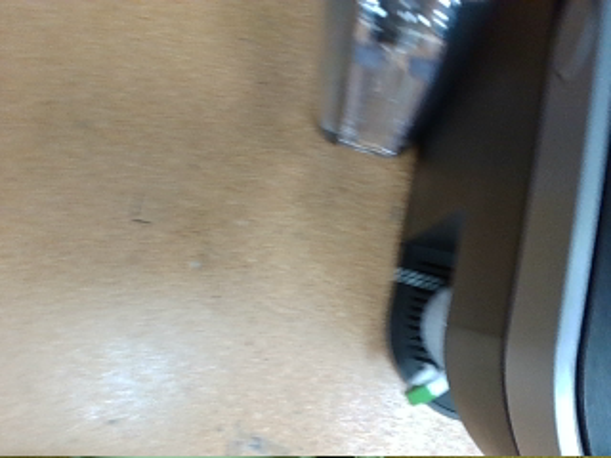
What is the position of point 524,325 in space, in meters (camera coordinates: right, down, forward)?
(0.053, 0.025, 0.150)

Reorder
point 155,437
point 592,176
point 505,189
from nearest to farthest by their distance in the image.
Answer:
point 592,176 → point 505,189 → point 155,437

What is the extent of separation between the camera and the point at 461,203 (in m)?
0.252

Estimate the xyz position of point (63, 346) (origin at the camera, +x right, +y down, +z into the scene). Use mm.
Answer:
(-183, 86, 429)

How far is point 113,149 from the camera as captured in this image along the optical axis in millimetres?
446

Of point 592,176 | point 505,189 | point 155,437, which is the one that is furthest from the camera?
point 155,437

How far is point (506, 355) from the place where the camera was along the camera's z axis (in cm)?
15.9

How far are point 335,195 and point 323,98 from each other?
0.080 meters

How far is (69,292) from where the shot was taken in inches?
17.07

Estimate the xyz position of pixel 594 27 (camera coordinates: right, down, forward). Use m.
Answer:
(0.069, -0.050, 0.145)

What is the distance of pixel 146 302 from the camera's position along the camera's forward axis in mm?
433

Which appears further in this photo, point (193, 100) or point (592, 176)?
point (193, 100)

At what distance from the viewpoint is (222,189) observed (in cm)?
44.3

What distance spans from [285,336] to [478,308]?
255mm

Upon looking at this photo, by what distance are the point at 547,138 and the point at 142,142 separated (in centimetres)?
34.7

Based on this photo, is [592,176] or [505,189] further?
[505,189]

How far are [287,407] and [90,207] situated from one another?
20.8cm

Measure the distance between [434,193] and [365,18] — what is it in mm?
161

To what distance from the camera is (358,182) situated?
445 millimetres

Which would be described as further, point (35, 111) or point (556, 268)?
point (35, 111)

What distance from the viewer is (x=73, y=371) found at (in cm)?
42.7

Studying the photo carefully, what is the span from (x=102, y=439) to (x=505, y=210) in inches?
13.95

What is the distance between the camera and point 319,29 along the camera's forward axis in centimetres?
45.9
